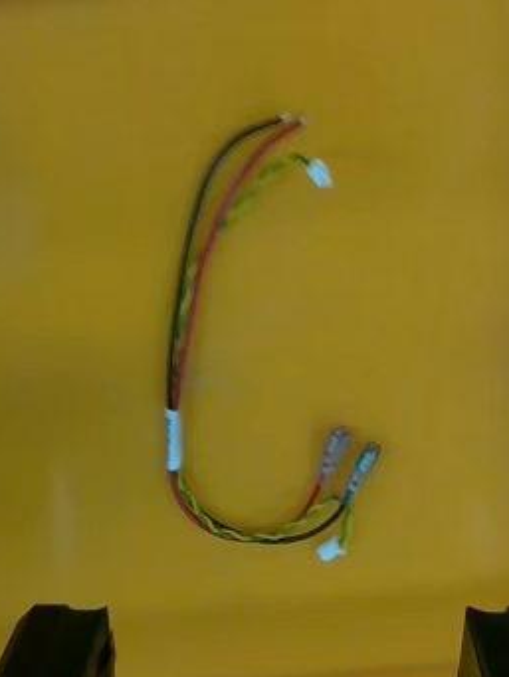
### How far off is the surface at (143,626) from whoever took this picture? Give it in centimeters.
30.2 centimeters

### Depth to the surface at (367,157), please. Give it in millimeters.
209 millimeters

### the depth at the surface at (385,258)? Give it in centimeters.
22.4 centimeters

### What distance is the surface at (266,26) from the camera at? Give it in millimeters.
193 millimeters

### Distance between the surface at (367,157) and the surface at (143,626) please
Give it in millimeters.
194 millimeters

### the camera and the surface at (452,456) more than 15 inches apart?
no

